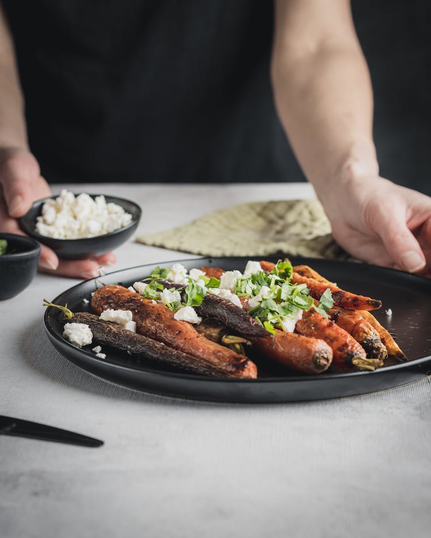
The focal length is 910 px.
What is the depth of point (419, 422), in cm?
65.4
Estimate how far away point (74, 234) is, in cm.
90.8
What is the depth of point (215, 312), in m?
0.715
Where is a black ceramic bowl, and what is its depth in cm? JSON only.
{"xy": [83, 244], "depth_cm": 88.6}
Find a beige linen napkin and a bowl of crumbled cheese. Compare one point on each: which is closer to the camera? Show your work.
Beige linen napkin: pixel (255, 232), depth ≈ 104.4 cm
Bowl of crumbled cheese: pixel (81, 223), depth ≈ 91.2 cm
Depths: 91.2 < 104.4
Closer to the camera: bowl of crumbled cheese
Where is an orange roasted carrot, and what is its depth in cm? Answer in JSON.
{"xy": [172, 330], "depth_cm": 70.6}
